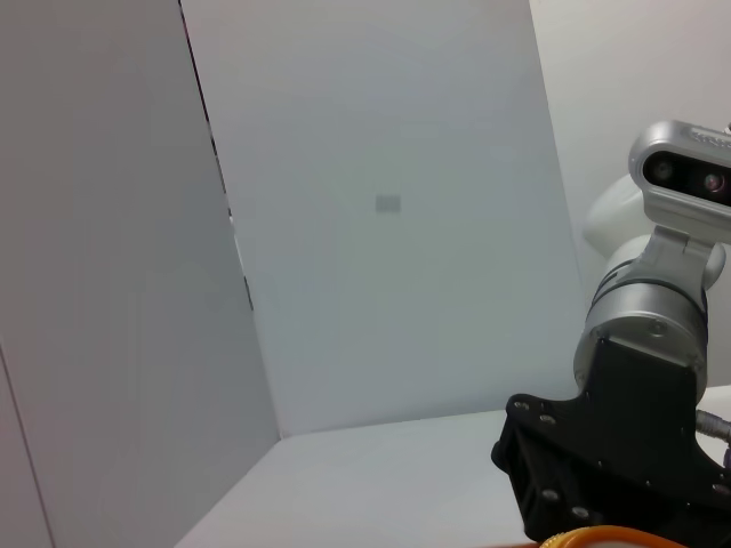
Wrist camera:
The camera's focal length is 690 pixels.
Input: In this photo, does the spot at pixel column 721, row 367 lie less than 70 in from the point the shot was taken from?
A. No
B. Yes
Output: B
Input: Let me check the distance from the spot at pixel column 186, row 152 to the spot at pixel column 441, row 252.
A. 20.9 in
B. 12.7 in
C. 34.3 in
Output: B
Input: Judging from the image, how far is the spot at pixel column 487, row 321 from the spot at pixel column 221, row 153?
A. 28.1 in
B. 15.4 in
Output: B
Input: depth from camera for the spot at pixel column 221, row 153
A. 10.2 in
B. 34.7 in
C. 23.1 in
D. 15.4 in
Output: B
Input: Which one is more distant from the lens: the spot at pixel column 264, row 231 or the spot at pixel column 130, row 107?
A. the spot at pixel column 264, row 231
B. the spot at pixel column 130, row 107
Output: A
